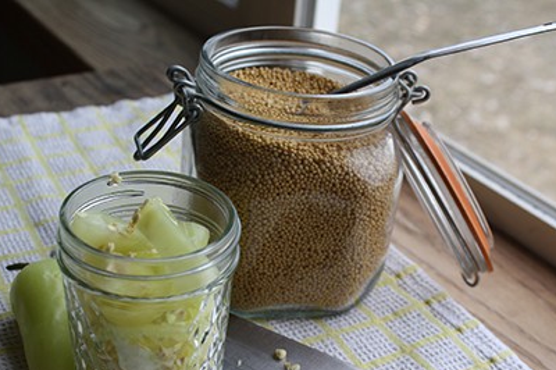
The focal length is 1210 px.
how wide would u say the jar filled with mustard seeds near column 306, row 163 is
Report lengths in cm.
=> 10.3
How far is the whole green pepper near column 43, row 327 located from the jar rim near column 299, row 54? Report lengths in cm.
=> 19.2
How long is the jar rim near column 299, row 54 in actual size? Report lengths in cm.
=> 10.0
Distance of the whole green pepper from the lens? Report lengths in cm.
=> 53.6
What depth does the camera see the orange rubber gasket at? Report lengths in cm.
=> 58.6
